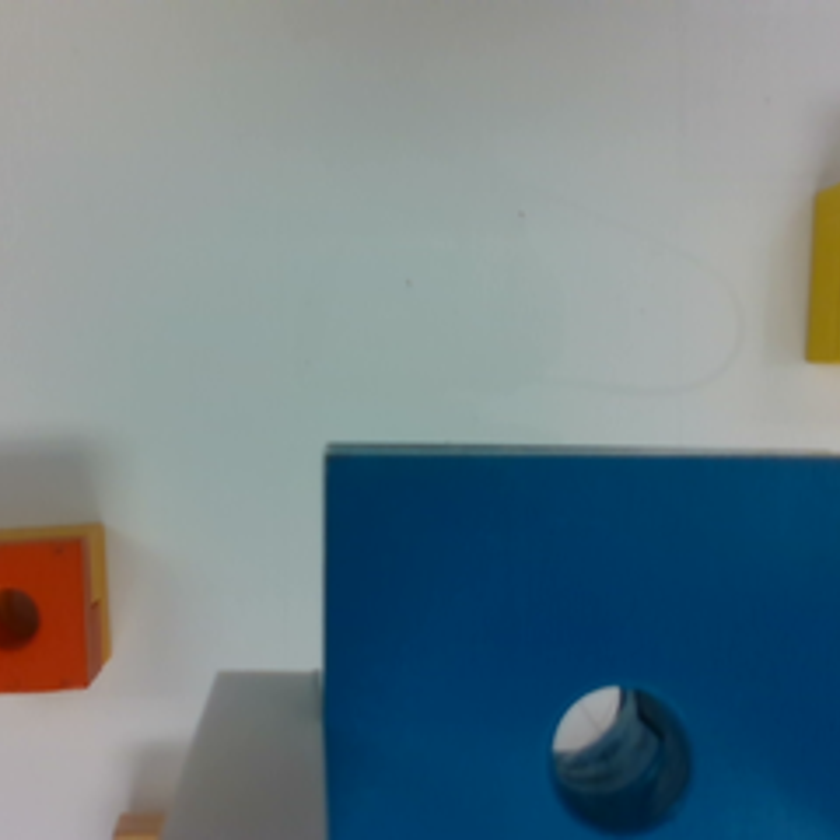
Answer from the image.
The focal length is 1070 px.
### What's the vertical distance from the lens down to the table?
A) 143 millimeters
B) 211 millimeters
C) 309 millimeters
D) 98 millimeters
C

